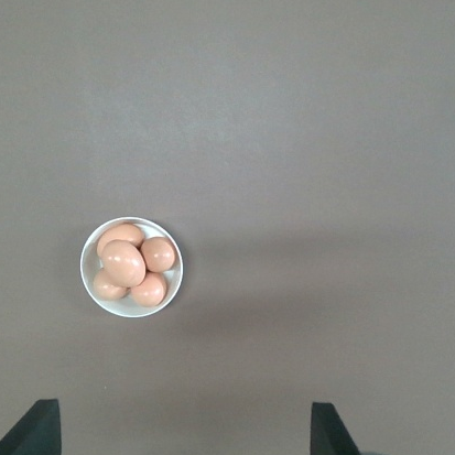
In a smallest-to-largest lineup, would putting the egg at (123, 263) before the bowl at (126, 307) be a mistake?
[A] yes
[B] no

[B]

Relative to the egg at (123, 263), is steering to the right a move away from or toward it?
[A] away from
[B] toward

[A]

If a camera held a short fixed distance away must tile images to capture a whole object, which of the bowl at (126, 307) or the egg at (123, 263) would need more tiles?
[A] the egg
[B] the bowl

[B]

